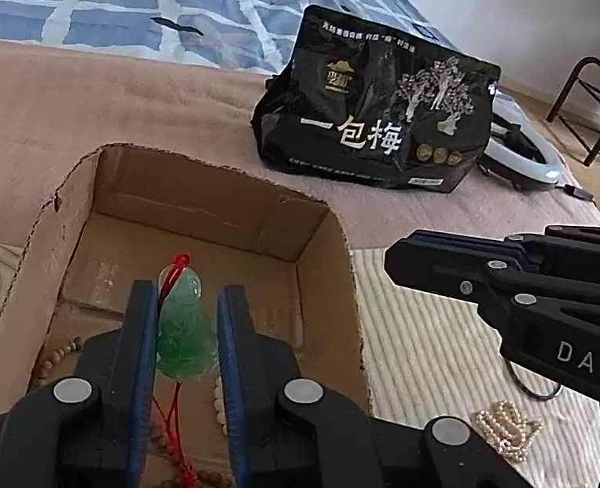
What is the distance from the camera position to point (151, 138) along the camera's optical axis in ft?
1.341

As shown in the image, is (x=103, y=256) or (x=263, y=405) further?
(x=103, y=256)

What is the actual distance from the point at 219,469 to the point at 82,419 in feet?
0.610

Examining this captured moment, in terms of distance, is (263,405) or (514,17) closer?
(263,405)

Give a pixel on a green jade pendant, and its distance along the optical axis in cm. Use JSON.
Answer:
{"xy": [184, 328], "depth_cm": 11.9}

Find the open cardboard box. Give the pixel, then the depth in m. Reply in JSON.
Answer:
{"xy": [328, 245], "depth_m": 0.317}

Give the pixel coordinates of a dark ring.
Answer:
(536,387)

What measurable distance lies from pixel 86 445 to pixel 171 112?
0.420 m

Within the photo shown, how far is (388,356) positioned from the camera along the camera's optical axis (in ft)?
1.108

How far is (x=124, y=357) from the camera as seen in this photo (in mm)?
88

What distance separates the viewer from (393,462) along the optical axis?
77 millimetres

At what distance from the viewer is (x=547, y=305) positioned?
0.128 meters

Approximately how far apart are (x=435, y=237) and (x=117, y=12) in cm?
58.8

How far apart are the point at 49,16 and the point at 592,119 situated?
2580 millimetres

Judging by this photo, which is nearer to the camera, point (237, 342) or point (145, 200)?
point (237, 342)

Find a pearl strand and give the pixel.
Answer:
[509,427]

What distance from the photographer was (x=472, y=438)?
76mm

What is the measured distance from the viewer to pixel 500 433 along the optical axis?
324 mm

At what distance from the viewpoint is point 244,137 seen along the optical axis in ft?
1.497

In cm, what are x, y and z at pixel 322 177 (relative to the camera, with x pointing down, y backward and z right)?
(-6.2, -45.8, 2.1)

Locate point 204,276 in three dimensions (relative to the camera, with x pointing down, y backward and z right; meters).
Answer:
(0.022, -0.315, -0.062)
